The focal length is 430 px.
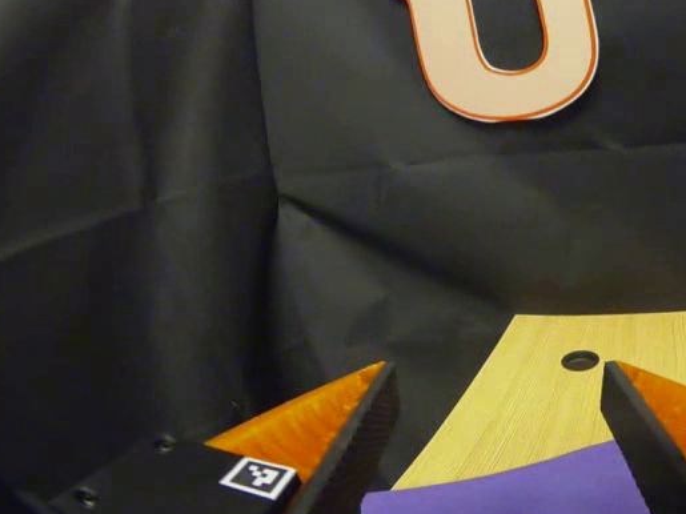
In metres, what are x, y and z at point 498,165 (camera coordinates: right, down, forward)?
(0.242, -0.162, 0.620)

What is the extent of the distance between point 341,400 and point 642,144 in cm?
57.1

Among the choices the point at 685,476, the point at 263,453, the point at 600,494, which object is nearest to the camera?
the point at 685,476

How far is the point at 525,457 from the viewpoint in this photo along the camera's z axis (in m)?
0.404

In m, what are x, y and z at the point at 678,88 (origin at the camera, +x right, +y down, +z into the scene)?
(0.429, -0.246, 0.386)

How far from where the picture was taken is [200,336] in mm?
755

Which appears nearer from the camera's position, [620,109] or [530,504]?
[530,504]

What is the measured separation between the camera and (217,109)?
2.526 feet

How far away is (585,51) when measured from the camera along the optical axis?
441 millimetres

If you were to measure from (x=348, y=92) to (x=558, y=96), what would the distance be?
0.382 metres

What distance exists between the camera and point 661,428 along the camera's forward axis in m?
0.081

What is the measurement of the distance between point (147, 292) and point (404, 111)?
0.570 meters

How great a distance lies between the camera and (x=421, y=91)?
63.7cm

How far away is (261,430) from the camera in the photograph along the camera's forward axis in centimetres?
11.6

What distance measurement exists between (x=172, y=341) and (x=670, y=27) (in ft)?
3.142

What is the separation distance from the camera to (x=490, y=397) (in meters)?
0.531

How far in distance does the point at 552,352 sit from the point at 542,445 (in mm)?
222

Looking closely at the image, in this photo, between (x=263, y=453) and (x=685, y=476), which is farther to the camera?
(x=263, y=453)

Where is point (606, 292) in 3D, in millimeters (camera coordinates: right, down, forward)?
(434, 83, 618)

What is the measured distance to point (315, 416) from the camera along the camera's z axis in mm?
125

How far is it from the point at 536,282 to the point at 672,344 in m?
0.271

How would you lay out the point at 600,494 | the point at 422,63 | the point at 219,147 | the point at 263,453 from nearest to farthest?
the point at 263,453, the point at 600,494, the point at 422,63, the point at 219,147

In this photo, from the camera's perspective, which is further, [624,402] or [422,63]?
[422,63]
